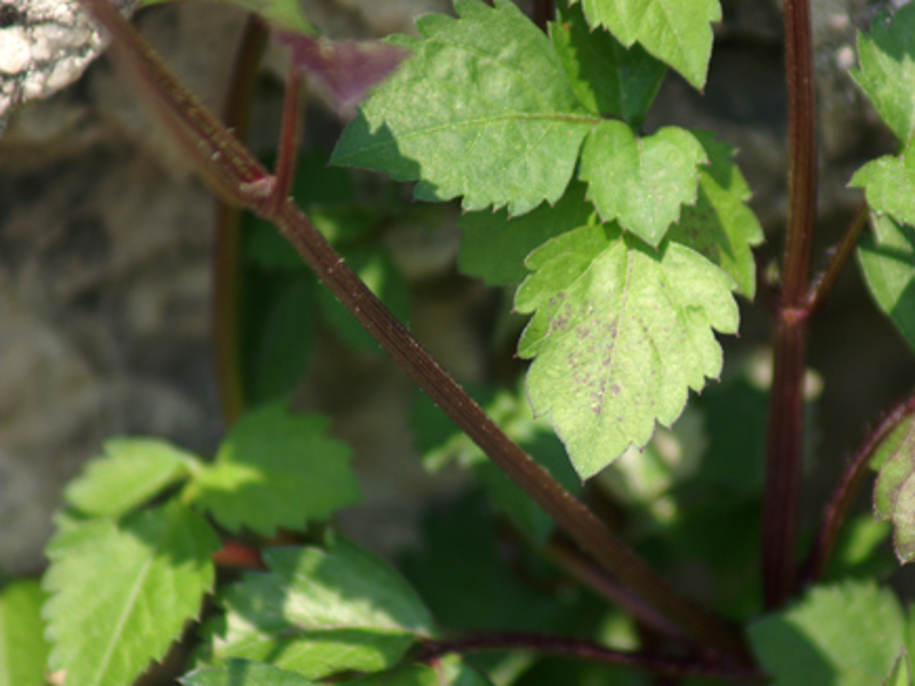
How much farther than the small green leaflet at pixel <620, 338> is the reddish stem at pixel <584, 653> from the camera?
32 mm.

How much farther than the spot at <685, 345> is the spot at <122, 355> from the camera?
75 mm.

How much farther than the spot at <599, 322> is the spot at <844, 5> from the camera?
36 mm.

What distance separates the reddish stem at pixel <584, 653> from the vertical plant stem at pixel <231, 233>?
92 mm.

